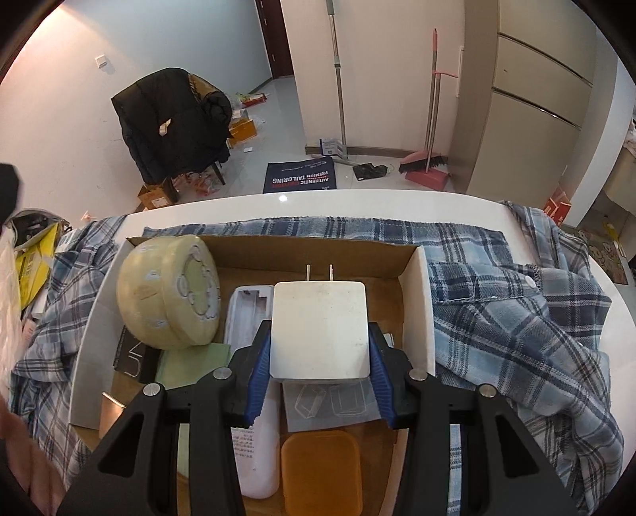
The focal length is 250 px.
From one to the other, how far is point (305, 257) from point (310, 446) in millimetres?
114

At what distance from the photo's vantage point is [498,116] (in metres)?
0.632

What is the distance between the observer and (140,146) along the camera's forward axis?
95.9cm

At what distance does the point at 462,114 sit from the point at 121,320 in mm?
1492

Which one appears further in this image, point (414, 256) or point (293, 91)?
point (293, 91)

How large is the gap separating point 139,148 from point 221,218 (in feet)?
4.233

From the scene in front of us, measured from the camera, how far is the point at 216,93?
0.924m

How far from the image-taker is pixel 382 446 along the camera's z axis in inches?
4.26

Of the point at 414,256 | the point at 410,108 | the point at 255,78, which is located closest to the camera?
the point at 414,256

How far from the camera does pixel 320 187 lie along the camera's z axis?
4.414ft

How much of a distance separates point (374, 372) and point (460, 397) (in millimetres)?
39

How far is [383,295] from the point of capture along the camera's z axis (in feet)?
0.515

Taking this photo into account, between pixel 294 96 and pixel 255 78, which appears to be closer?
pixel 294 96

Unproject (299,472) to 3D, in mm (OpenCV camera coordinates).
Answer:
(-9, 109, 94)

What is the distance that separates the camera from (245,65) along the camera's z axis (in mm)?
2404

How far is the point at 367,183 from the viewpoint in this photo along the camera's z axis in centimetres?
131.7

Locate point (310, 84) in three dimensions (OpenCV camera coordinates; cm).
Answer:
(-3.9, -104.1, 112.6)

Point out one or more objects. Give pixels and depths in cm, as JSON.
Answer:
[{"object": "white remote", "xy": [249, 313], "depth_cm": 15.3}, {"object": "grey card", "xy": [330, 401], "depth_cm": 11.2}, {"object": "box", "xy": [415, 301], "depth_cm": 12.6}, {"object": "white plug", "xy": [319, 329], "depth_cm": 10.8}]
